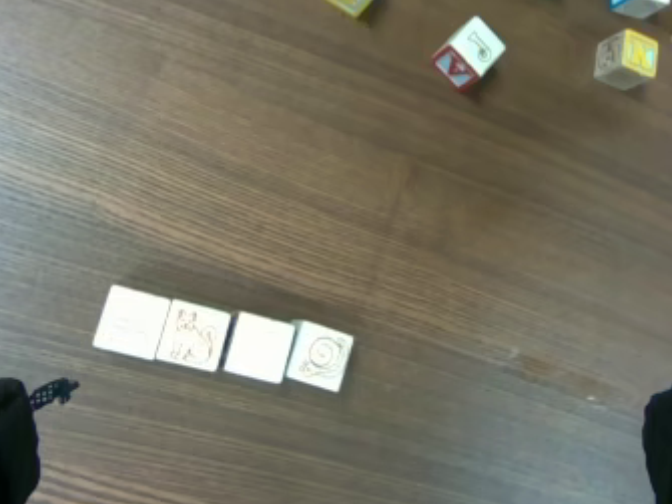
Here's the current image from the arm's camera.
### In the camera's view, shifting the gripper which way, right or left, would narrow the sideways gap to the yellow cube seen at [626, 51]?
right

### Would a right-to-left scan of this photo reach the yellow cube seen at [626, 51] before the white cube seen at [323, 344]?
yes

